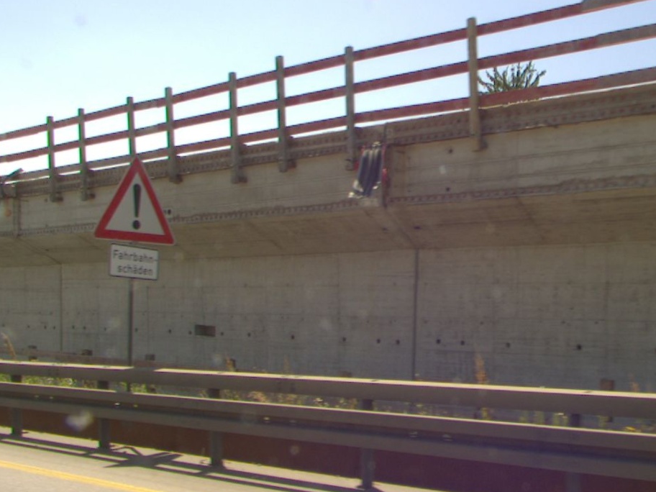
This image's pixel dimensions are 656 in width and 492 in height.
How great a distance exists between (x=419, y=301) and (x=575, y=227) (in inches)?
115

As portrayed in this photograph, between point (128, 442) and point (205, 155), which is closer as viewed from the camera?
point (128, 442)

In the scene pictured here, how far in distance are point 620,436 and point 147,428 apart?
5.98 m

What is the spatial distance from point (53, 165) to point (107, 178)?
1.56 meters

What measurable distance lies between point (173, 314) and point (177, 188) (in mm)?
2916

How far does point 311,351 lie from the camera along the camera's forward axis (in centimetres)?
1278

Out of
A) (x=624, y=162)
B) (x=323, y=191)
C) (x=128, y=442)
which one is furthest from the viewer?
(x=323, y=191)

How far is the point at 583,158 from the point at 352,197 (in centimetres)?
326

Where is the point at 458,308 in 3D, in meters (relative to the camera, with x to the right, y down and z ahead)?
(2.03, 0.92, 10.81)

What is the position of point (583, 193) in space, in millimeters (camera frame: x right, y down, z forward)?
(3207, -655, 8606)

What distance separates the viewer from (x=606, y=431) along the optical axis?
7.88 m

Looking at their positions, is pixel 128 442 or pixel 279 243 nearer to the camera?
pixel 128 442

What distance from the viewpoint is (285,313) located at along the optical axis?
43.4 feet

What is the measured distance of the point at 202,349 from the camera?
14651 mm

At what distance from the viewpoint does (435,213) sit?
10.2 m

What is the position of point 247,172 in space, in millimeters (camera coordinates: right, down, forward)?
(-1305, -1170, 12410)

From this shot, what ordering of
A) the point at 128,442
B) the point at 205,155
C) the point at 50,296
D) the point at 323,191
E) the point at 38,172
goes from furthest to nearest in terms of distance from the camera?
the point at 50,296, the point at 38,172, the point at 205,155, the point at 323,191, the point at 128,442

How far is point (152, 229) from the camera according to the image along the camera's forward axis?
30.5ft

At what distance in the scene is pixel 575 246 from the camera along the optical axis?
9663 mm

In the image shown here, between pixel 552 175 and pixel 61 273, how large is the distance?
1292 cm

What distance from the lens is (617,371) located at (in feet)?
30.1

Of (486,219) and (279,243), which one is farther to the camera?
(279,243)

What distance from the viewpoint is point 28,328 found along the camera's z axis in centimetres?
1883
